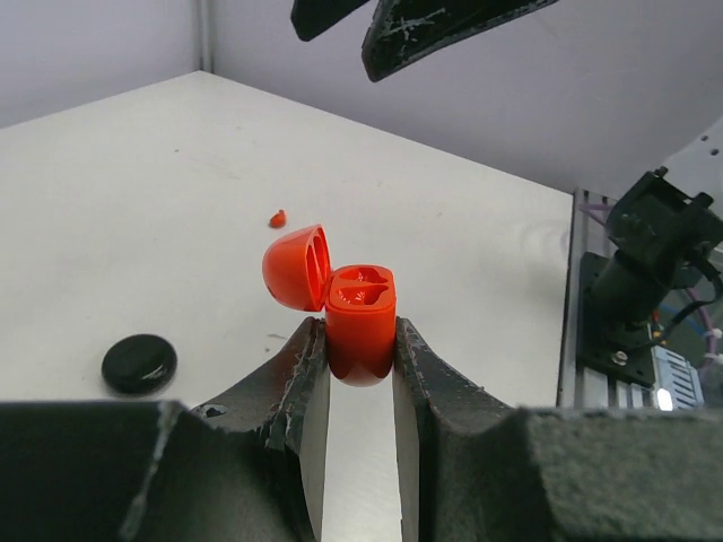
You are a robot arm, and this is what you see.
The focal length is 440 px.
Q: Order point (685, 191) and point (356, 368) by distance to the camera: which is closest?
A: Point (356, 368).
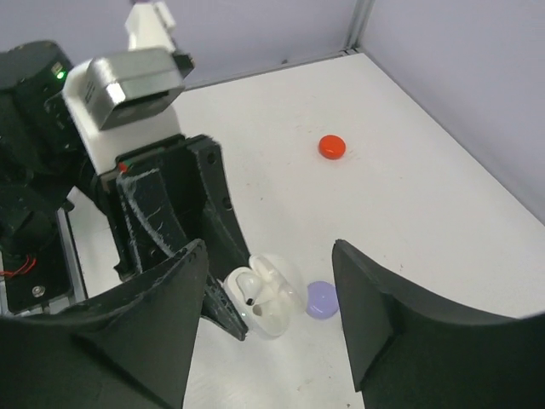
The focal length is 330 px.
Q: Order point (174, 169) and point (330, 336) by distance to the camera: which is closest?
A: Point (174, 169).
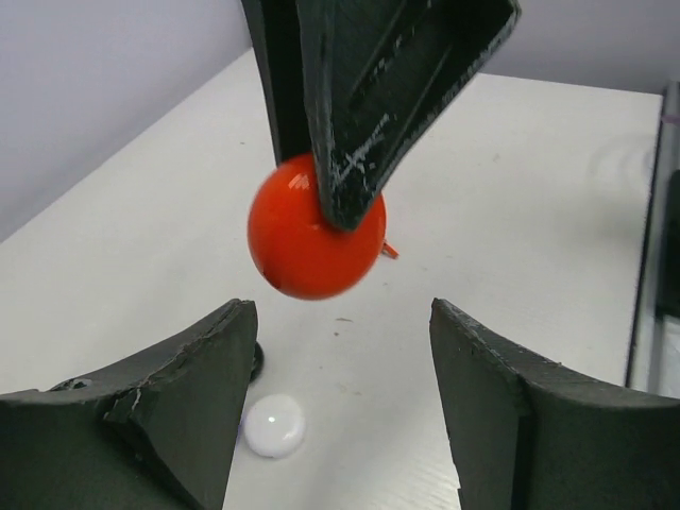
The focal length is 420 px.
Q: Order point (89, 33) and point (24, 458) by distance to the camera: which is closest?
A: Point (24, 458).
